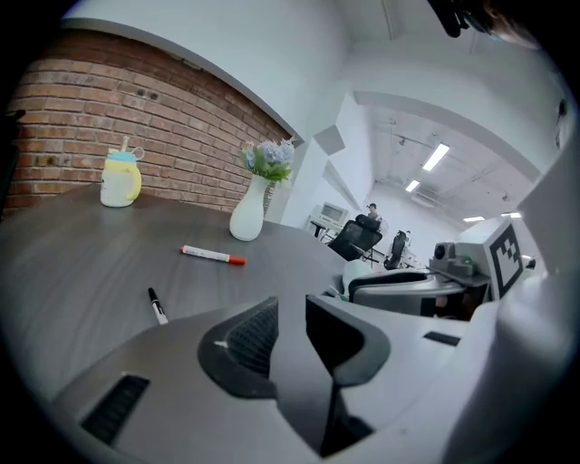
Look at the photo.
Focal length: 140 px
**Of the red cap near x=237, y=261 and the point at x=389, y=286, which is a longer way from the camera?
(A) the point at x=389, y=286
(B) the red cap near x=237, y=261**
B

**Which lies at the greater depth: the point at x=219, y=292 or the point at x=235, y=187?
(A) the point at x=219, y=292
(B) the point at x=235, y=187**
B

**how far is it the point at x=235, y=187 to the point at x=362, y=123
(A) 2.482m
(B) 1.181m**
A

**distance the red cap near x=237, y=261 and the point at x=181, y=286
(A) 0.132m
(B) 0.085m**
A

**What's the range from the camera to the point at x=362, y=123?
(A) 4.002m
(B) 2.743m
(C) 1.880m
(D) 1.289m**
C

